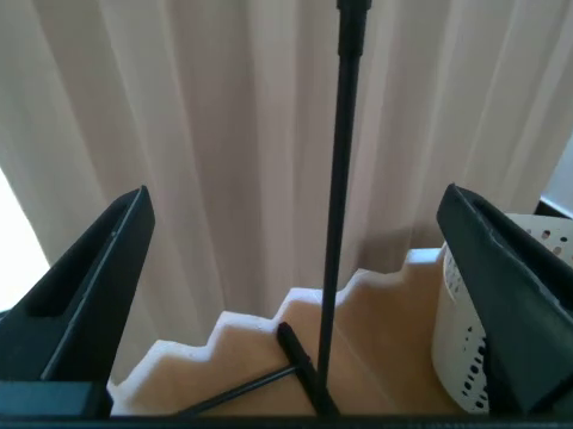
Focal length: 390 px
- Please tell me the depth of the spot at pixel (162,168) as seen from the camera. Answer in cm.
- Somewhere near 67.7cm.
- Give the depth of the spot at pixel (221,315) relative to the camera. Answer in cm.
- I'd say 100.9cm.
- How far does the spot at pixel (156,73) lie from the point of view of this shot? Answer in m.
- 0.596m from the camera.
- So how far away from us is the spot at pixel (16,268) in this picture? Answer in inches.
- Estimated at 36.5in.
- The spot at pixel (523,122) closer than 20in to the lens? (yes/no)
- no
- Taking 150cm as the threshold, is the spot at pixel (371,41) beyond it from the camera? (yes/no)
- no
